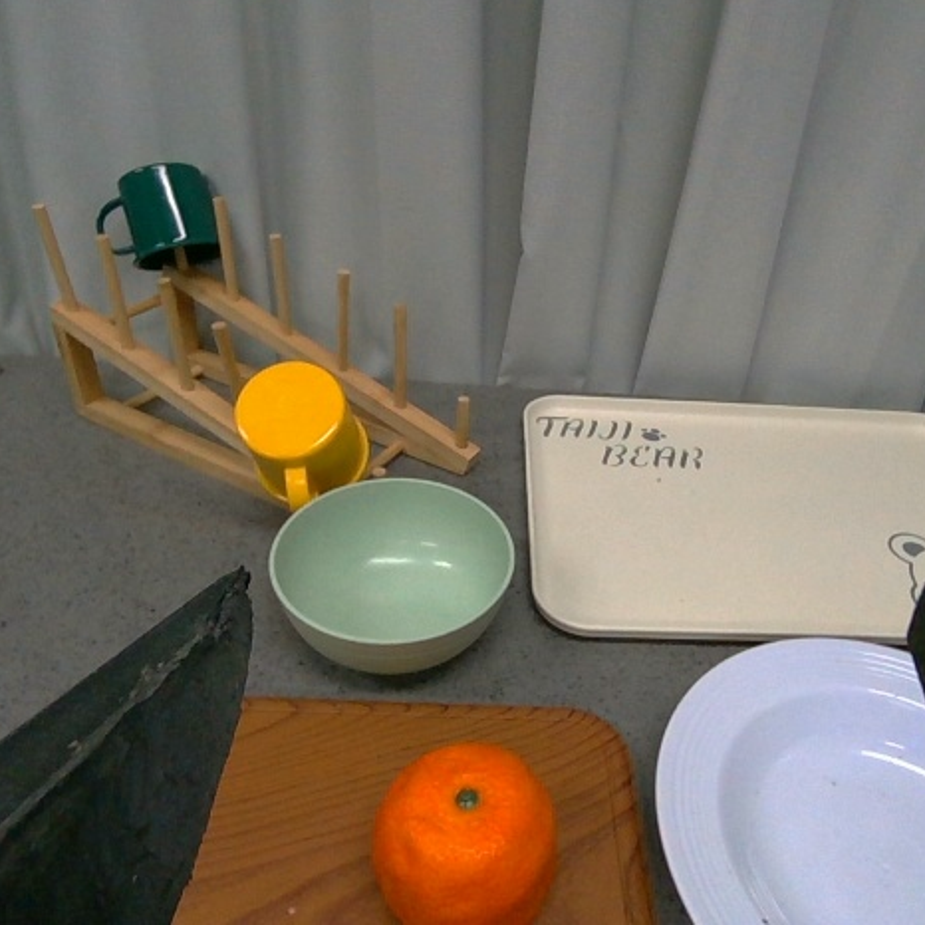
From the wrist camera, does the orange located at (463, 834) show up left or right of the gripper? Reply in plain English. Pretty sure it's left.
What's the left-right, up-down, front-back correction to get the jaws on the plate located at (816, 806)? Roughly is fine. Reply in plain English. Travel 15 centimetres to the right, 28 centimetres down and 17 centimetres forward.
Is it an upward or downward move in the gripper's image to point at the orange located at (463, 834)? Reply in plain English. The answer is down.
